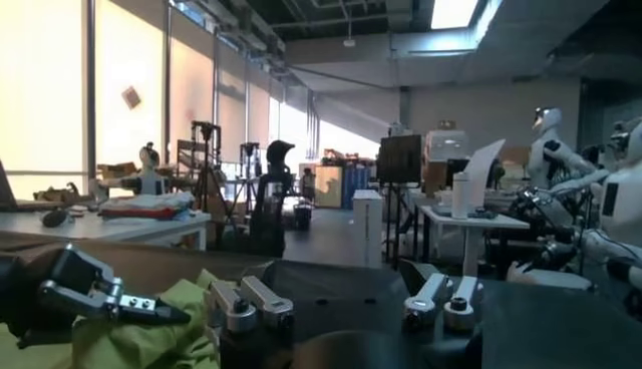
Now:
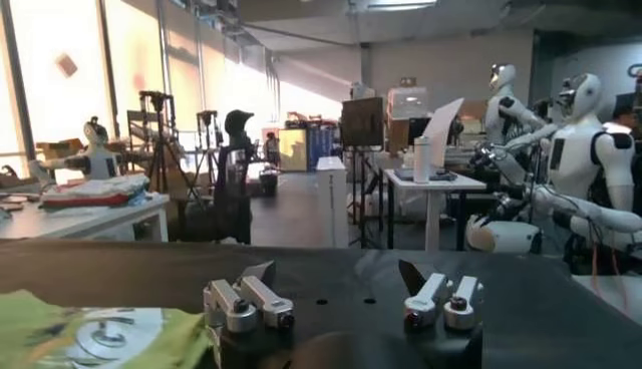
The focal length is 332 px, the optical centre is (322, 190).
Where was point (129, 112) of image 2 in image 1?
[180, 142]
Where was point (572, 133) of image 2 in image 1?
[627, 178]
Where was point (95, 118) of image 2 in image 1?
[151, 144]
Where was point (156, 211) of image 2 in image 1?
[198, 228]
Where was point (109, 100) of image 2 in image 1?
[164, 130]
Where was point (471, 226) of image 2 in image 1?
[513, 271]
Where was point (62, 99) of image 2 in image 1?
[124, 127]
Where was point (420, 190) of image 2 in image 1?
[458, 226]
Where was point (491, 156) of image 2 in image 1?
[534, 200]
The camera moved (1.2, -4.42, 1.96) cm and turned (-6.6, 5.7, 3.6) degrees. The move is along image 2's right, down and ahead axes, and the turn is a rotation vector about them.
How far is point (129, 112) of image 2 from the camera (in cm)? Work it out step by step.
Match in image 1: (180, 142)
Lens distortion: small
With the camera's turn undone = (180, 142) rotated by (6.6, -5.7, -3.6) degrees = (131, 109)
Disparity in y = 109 - 112 = -3 px, too small to triangulate
Depth by eye ≈ 475.6 cm
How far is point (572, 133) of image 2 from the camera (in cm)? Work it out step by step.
Match in image 1: (627, 178)
Lens distortion: small
With the camera's turn undone = (627, 178) rotated by (6.6, -5.7, -3.6) degrees = (572, 125)
Disparity in y = 125 - 133 = -8 px, too small to triangulate
Depth by eye ≈ 162.6 cm
